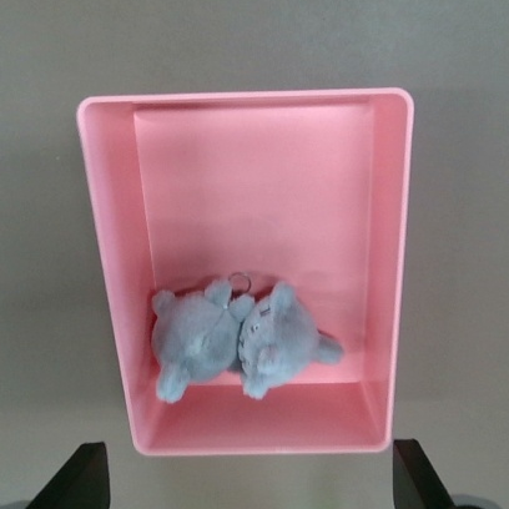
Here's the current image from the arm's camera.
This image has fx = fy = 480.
so is the pink bin near x=272, y=186 more than 0.14 m from the fingertips in a straight line or what? Return JSON. -> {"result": true}
Which direction, right or left, takes the gripper closer to the grey toy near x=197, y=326? Return JSON. -> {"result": "left"}
Hey, if I nudge the gripper 0.13 m forward, are the fingertips going to end up past the grey toy? Return JSON. -> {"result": false}
